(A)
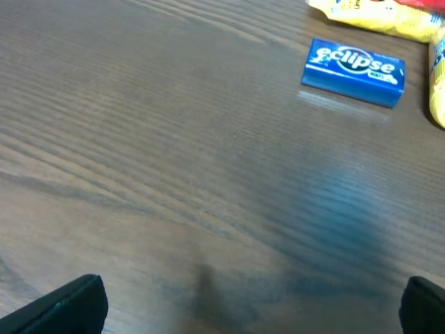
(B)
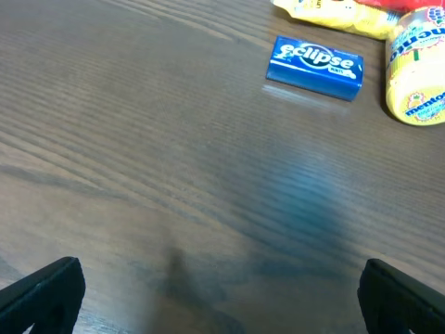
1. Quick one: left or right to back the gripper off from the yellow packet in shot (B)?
Left
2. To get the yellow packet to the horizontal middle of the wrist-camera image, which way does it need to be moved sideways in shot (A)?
Left
